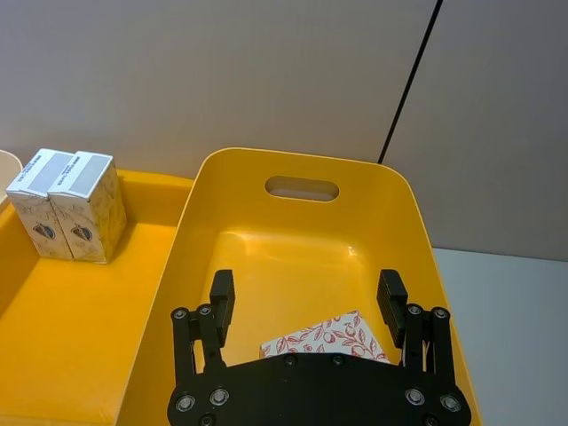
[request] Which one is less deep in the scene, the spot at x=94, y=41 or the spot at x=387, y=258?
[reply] spot at x=94, y=41
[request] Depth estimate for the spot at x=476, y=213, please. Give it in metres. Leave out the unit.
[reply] 0.400
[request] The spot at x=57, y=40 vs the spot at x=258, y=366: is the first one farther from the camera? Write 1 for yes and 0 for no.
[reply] 1
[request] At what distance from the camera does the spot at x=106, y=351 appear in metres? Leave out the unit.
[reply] 0.313
